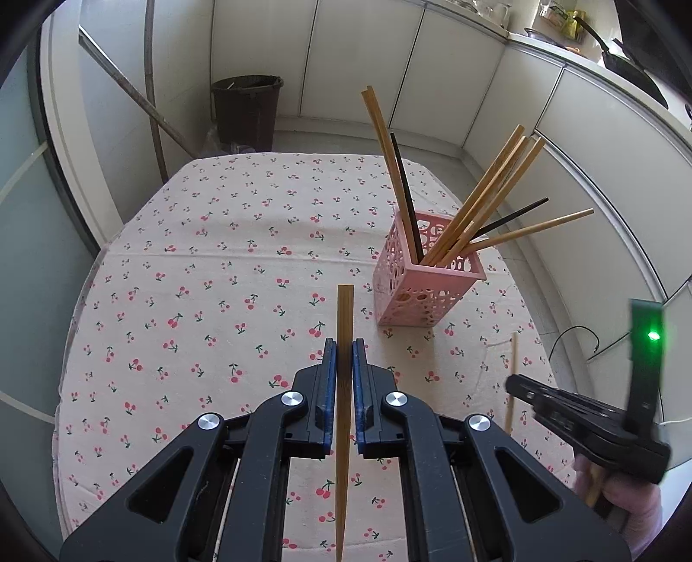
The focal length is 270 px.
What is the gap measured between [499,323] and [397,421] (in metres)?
0.307

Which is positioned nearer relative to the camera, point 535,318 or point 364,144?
point 535,318

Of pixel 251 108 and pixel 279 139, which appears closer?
pixel 251 108

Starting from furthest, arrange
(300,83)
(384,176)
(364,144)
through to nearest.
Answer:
(364,144), (300,83), (384,176)

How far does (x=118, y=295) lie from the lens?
233 millimetres

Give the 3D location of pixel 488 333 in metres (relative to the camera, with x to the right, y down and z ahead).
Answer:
(0.179, 0.064, 0.297)

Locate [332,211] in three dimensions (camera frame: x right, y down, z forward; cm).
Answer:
(-1.8, -9.9, 36.1)

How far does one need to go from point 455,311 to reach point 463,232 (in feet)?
0.391

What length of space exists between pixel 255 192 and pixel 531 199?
0.904m

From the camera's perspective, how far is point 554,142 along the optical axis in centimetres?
59.0

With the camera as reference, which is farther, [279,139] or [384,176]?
[279,139]

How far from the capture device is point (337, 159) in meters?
0.451

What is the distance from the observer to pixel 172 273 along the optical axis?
0.873 feet

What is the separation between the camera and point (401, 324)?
0.279 meters

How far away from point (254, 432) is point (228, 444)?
10 mm

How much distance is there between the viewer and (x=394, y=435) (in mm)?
63

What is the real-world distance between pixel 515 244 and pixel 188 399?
3.543 ft

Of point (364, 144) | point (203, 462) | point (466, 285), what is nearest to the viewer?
point (203, 462)

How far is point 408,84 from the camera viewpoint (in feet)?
2.874

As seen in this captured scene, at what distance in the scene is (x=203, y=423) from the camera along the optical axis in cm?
5.7

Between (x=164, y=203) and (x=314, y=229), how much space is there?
0.810ft

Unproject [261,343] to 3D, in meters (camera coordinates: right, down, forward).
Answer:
(-0.081, 0.059, 0.244)

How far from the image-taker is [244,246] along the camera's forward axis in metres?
0.308
